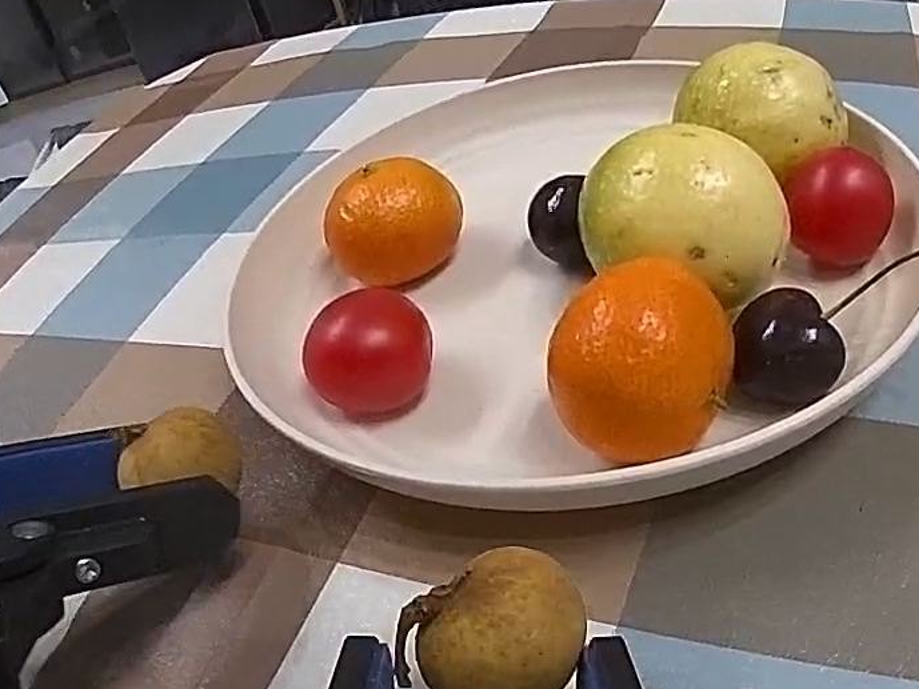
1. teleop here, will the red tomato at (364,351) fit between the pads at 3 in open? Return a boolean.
true
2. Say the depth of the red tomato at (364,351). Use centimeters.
20.8 cm
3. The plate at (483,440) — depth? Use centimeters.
21.3 cm
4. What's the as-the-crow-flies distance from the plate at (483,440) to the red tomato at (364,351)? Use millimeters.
39 mm
